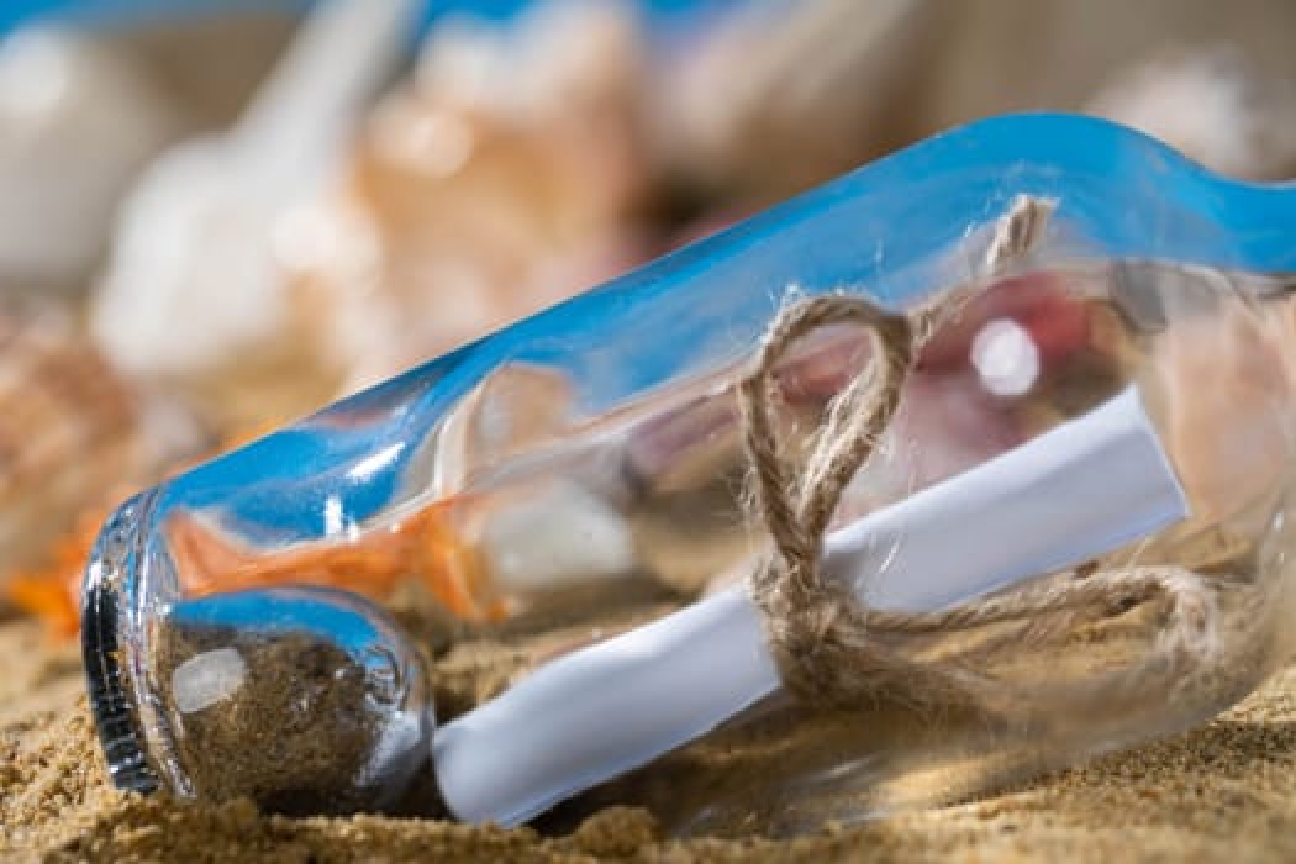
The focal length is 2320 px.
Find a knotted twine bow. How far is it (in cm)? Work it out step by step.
Position in the image: (833, 610)
Edges: (744, 383), (1124, 694)
Apparent size = √((1124 − 744)² + (694 − 383)²) = 491 px
Real size ≈ 3.7 cm
Depth = focal length × real size / apparent size = 2320 × 3.7 / 491 = 17.5 cm
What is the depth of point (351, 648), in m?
0.177
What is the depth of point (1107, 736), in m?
0.181
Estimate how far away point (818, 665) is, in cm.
17.6
